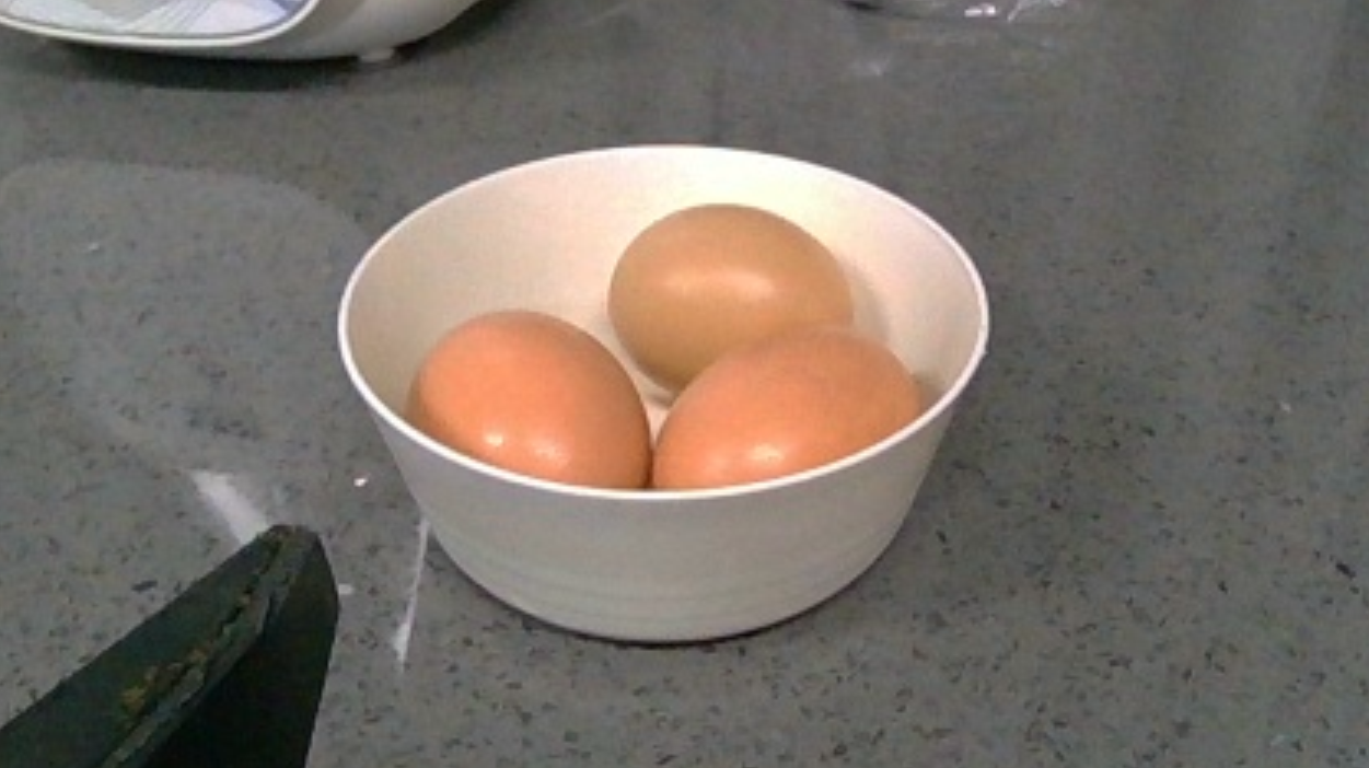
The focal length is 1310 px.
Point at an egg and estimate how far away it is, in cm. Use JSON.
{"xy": [517, 388], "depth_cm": 22.7}
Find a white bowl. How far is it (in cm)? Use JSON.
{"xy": [612, 562], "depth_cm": 20.7}
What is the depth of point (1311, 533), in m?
0.261
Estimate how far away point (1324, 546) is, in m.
0.257
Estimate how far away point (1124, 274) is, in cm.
34.7
